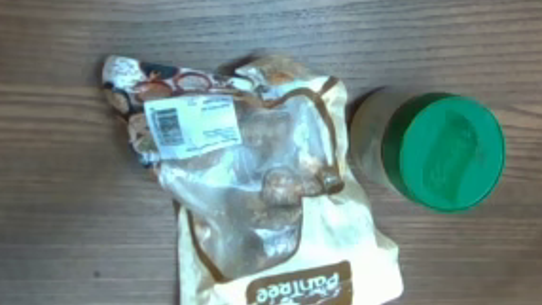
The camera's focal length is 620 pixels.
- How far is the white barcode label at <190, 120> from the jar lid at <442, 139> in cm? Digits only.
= 14.1
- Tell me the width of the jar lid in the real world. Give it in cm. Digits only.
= 6.8
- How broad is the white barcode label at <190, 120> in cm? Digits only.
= 3.4
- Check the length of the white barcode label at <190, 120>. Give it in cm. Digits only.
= 4.8
